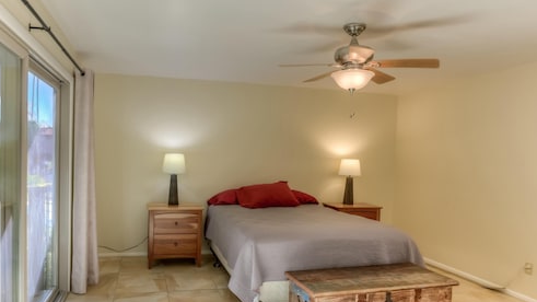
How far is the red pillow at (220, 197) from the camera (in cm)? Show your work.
Endpoints: (207, 201), (236, 198)
True size ≈ 36.4 cm
Size in the image = √((236 − 207)² + (201 − 198)²) = 29 px
Focal length ≈ 360 px
Distance = focal length × true size ÷ size in the image = 360 × 36.4 ÷ 29 = 451.9 cm
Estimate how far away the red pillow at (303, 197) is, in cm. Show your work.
Endpoints: (292, 193), (319, 202)
True size ≈ 36.5 cm
Size in the image = √((319 − 292)² + (202 − 193)²) = 28 px
Distance = focal length × true size ÷ size in the image = 360 × 36.5 ÷ 28 = 469.3 cm
